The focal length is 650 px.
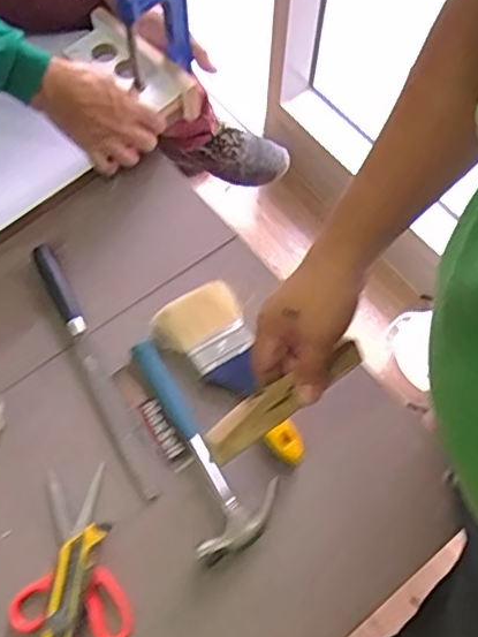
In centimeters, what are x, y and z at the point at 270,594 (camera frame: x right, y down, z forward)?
(3.1, 27.2, 63.6)

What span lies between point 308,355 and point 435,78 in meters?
0.225

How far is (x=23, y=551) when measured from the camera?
25.87 inches

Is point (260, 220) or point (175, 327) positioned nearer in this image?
point (175, 327)

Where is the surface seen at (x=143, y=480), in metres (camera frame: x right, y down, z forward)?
(-0.100, 0.170, 0.677)

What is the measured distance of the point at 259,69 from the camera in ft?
7.941

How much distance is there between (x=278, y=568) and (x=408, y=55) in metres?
2.347

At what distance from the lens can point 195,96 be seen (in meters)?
0.891

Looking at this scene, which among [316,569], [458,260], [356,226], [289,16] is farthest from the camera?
[289,16]

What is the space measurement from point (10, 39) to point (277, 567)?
630mm

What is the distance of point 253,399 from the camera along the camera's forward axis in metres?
0.539

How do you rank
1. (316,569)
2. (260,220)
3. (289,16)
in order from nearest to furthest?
1. (316,569)
2. (289,16)
3. (260,220)

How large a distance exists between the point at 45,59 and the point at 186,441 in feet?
1.516

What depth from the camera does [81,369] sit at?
28.72 inches

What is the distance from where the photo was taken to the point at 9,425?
70.3 cm

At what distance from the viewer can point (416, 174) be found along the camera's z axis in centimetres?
49.7

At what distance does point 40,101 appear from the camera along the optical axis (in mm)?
762

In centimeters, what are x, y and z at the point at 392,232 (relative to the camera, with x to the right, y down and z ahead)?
(12.0, -6.8, 51.5)

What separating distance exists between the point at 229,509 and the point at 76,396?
21.1 cm

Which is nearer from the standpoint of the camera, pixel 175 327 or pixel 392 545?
pixel 392 545

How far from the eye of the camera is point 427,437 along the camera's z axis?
2.216 feet

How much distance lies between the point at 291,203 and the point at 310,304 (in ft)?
3.513

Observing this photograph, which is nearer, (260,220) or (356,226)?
(356,226)
